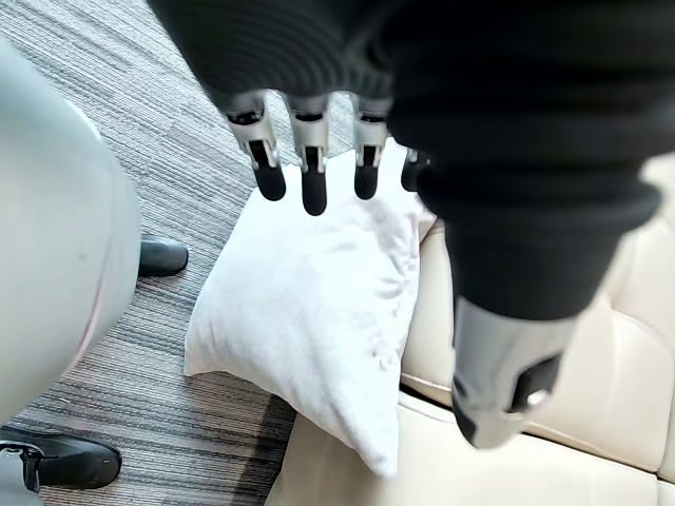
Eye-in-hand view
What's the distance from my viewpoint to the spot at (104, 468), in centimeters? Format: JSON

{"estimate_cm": 47.6}

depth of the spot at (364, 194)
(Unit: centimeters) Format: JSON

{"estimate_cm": 19.2}

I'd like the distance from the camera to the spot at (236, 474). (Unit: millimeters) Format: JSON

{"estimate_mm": 579}

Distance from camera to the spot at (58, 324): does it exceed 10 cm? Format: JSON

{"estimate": true}

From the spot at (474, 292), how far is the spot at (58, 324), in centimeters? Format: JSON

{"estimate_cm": 24.1}

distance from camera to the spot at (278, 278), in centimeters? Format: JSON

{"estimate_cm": 38.4}

